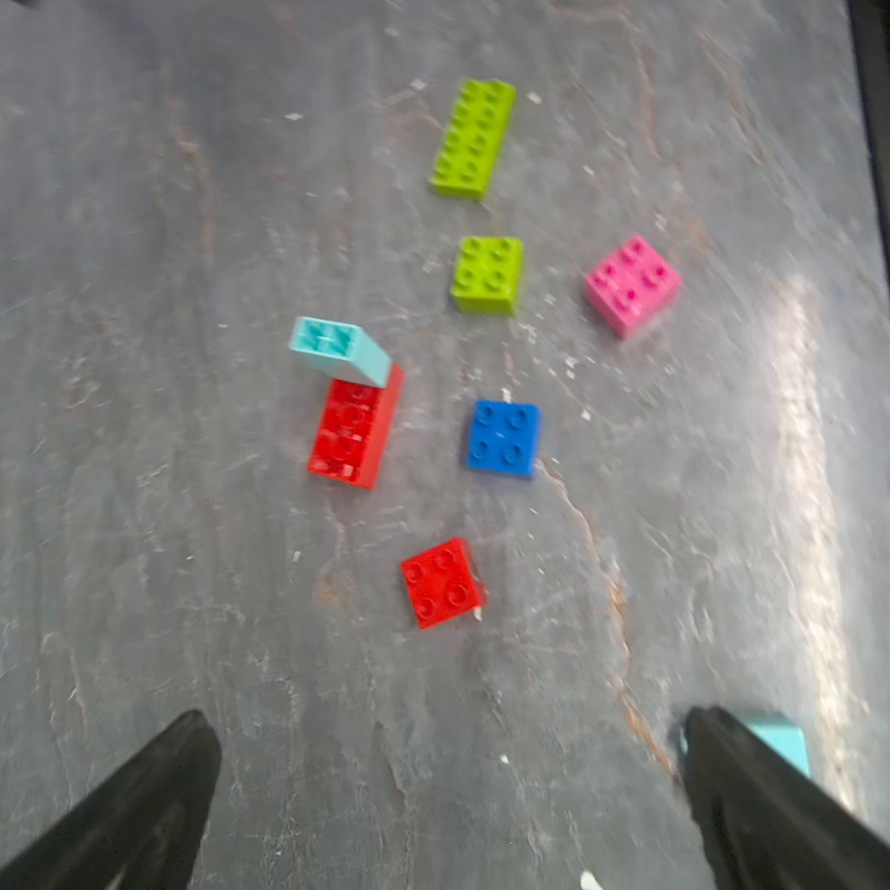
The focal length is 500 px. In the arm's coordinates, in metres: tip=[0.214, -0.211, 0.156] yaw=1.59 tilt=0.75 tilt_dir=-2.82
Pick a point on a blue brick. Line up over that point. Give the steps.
Blue brick: at (507, 424)
Where the gripper would land: (538, 634)
Gap right in the picture ≈ -0.007 m
Gap up in the picture ≈ 0.091 m
Picture right, in the arm's axes = (cos(yaw), sin(yaw)) = (cos(1.59), sin(1.59)) = (-0.019, 1.000)
Picture up, in the arm's axes = (-sin(yaw), cos(yaw)) = (-1.000, -0.019)
Move = gap right · picture right + gap up · picture up = -0.007 · (-0.019, 1.000) + 0.091 · (-1.000, -0.019) = (-0.091, -0.009) m
New position = tip + move = (0.214, -0.211) + (-0.091, -0.009) = (0.123, -0.220) m
Distance to move = √((-0.091)² + (-0.009)²) = 0.091 m
Lined up already (within 0.02 m)? 0.091 ≥ 0.02, so no
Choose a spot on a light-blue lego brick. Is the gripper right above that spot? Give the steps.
Light-blue lego brick: at (342, 352)
Where the gripper would land: (538, 634)
Gap right in the picture ≈ -0.078 m
Gap up in the picture ≈ 0.120 m
Picture right, in the arm's axes = (cos(yaw), sin(yaw)) = (cos(1.59), sin(1.59)) = (-0.019, 1.000)
Picture up, in the arm's axes = (-sin(yaw), cos(yaw)) = (-1.000, -0.019)
Move = gap right · picture right + gap up · picture up = -0.078 · (-0.019, 1.000) + 0.120 · (-1.000, -0.019) = (-0.119, -0.080) m
New position = tip + move = (0.214, -0.211) + (-0.119, -0.080) = (0.095, -0.291) m
Distance to move = √((-0.119)² + (-0.080)²) = 0.143 m
Lined up (within 0.02 m)? 0.143 ≥ 0.02, so no
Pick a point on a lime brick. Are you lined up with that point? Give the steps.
Lime brick: at (487, 99)
Where the gripper would land: (538, 634)
Gap right in the picture ≈ -0.015 m
Gap up in the picture ≈ 0.275 m
Picture right, in the arm's axes = (cos(yaw), sin(yaw)) = (cos(1.59), sin(1.59)) = (-0.019, 1.000)
Picture up, in the arm's axes = (-sin(yaw), cos(yaw)) = (-1.000, -0.019)
Move = gap right · picture right + gap up · picture up = -0.015 · (-0.019, 1.000) + 0.275 · (-1.000, -0.019) = (-0.275, -0.020) m
New position = tip + move = (0.214, -0.211) + (-0.275, -0.020) = (-0.061, -0.231) m
Distance to move = √((-0.275)² + (-0.020)²) = 0.276 m
Lined up (within 0.02 m)? 0.276 ≥ 0.02, so no
